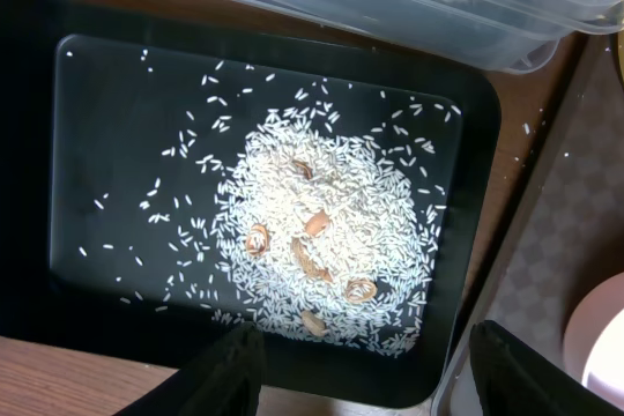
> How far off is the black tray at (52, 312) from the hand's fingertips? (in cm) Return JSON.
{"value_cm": 25.0}
